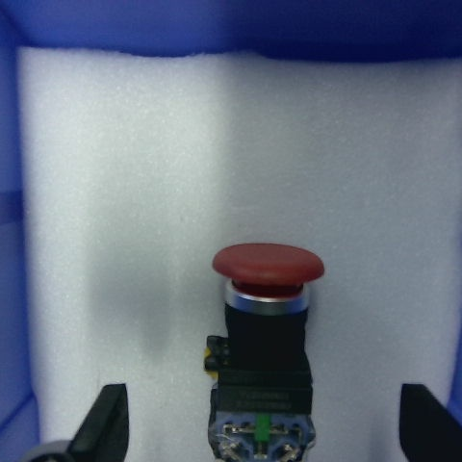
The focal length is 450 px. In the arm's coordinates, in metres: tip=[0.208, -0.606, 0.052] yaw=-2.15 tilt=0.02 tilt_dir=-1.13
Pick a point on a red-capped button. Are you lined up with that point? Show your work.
Red-capped button: at (266, 269)
Spot straight below the gripper: (268, 392)
Gap right in the picture ≈ -0.001 m
Gap up in the picture ≈ 0.047 m
Picture right, in the arm's axes = (cos(yaw), sin(yaw)) = (cos(-2.15), sin(-2.15)) = (-0.547, -0.837)
Picture up, in the arm's axes = (-sin(yaw), cos(yaw)) = (0.837, -0.547)
Move = gap right × picture right + gap up × picture up = -0.001 × (-0.547, -0.837) + 0.047 × (0.837, -0.547) = (0.040, -0.025) m
New position = tip + move = (0.208, -0.606) + (0.040, -0.025) = (0.248, -0.631) m
Length of the move = √(0.040² + (-0.025)²) = 0.047 m
Lined up (within 0.02 m)? 0.047 ≥ 0.02, so no
